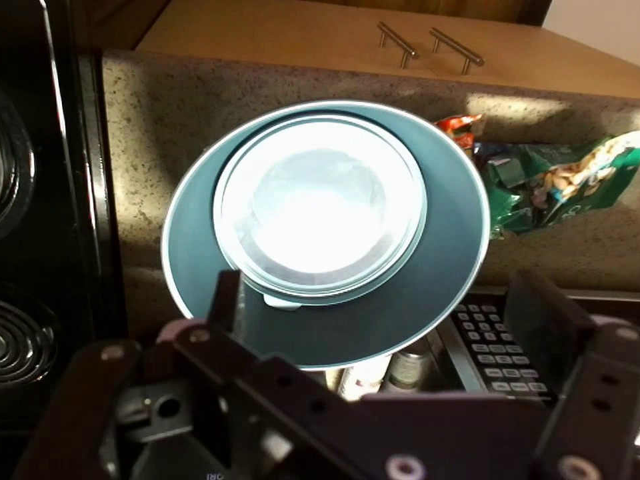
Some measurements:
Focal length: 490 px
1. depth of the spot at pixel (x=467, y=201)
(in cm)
Estimated at 46.0 cm.
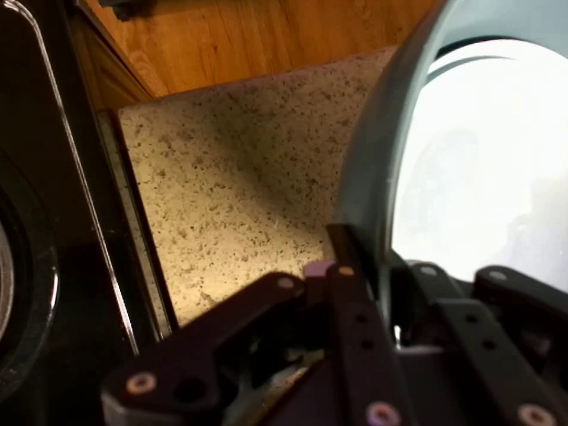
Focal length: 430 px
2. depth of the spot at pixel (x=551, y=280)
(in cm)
Estimated at 23.6 cm.
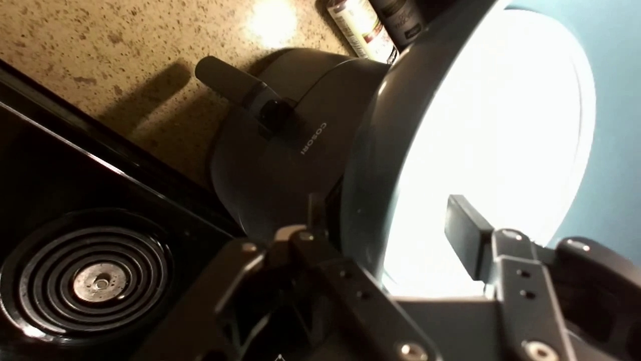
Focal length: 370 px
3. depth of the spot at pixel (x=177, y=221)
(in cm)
Estimated at 46.2 cm.
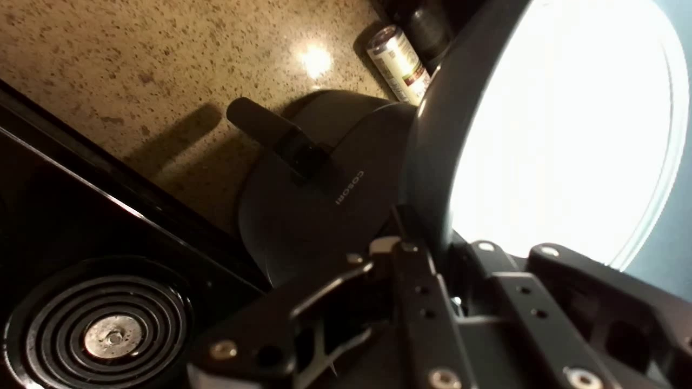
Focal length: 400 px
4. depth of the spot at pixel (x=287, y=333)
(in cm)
Estimated at 9.1 cm.
